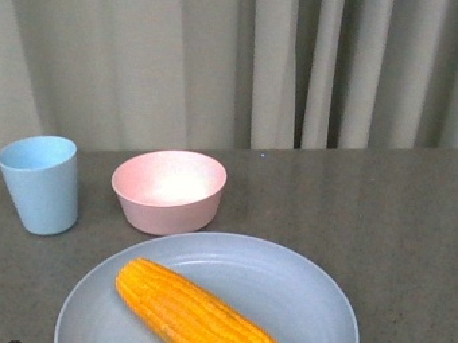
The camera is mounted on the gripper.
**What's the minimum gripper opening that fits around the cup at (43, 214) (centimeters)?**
6.4 cm wide.

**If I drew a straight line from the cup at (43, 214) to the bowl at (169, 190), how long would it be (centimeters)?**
Estimated: 14.5 cm.

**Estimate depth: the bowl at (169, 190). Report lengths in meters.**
Its depth is about 0.605 m.

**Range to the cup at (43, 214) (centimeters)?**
It's about 52.8 cm away.

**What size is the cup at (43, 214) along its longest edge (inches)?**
close to 4.0 in

